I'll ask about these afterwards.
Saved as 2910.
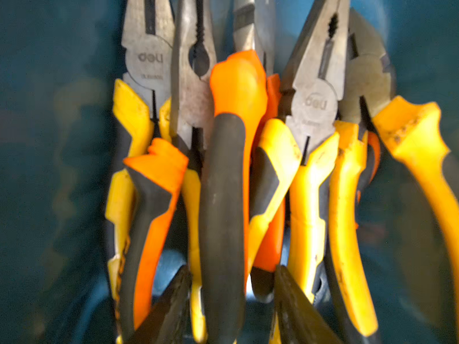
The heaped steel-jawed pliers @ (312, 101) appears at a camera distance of 7.5 centimeters.
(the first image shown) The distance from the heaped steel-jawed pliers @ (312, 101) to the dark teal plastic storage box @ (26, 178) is 9.5 centimeters.
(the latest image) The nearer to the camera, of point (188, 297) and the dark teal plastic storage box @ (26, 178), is the dark teal plastic storage box @ (26, 178).
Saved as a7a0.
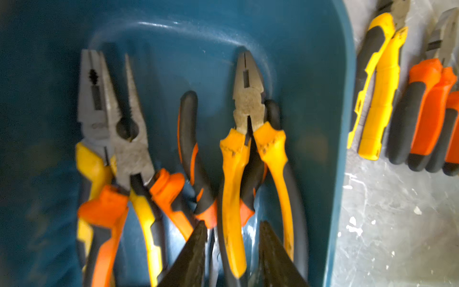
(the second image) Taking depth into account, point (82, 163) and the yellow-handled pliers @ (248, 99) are 11.1 centimeters apart.
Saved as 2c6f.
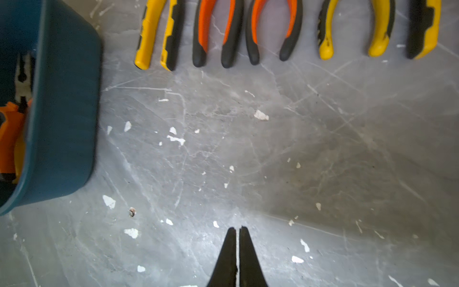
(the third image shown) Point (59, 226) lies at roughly 21.3 centimeters from the camera.
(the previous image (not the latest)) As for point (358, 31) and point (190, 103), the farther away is point (358, 31).
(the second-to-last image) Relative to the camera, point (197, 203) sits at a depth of 11.1 centimeters.
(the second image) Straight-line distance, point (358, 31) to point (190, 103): 18.4 centimeters.
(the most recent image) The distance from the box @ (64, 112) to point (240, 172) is 19.6 centimeters.
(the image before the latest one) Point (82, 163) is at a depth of 9.6 centimeters.
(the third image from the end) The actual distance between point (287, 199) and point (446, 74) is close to 8.8 centimeters.
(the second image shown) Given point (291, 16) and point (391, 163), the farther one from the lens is point (391, 163).
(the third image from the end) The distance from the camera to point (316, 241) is 8.6 centimeters.
